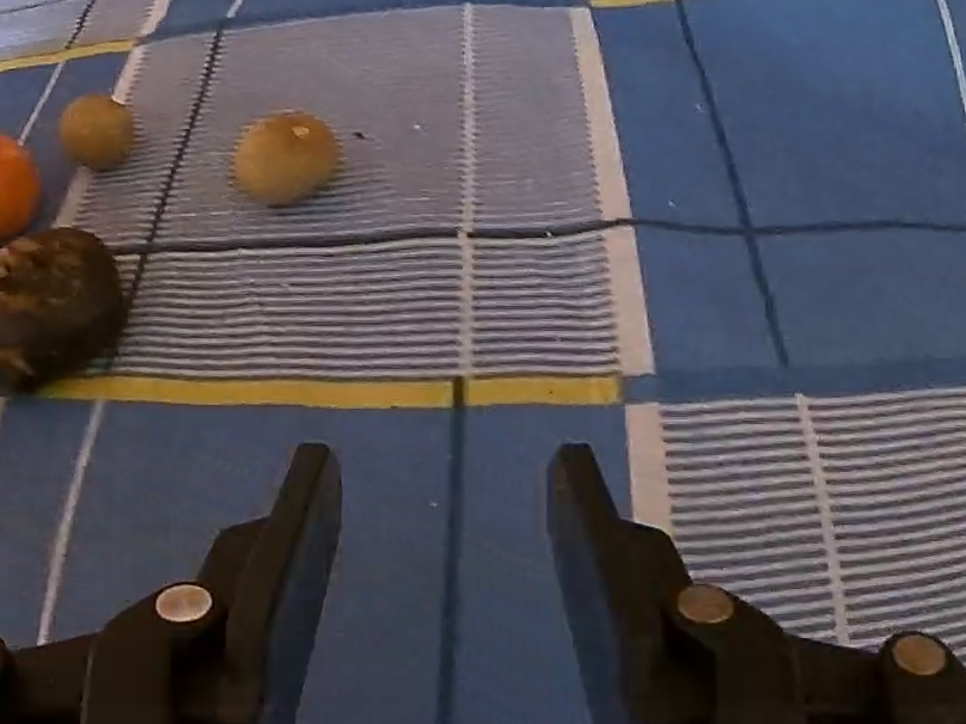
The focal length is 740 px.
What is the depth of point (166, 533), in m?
0.15
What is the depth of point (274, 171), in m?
0.20
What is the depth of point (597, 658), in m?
0.08
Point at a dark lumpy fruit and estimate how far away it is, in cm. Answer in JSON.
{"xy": [49, 299], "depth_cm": 17.1}
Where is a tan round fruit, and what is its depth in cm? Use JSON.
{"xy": [281, 159], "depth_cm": 19.8}
